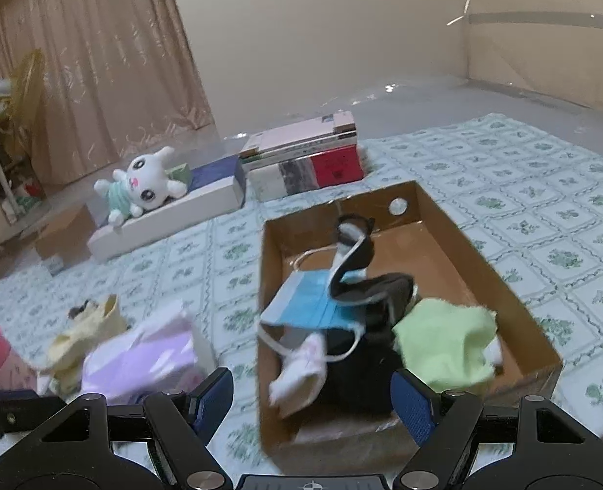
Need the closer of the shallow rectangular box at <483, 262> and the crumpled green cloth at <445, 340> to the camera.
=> The crumpled green cloth.
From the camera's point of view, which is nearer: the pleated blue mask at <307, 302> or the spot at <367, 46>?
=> The pleated blue mask at <307, 302>.
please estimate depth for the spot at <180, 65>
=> 75.3 inches.
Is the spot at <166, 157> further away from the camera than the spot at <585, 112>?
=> No.
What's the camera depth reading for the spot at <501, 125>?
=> 32.8 inches.
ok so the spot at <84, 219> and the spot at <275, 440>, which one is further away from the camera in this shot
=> The spot at <84, 219>.
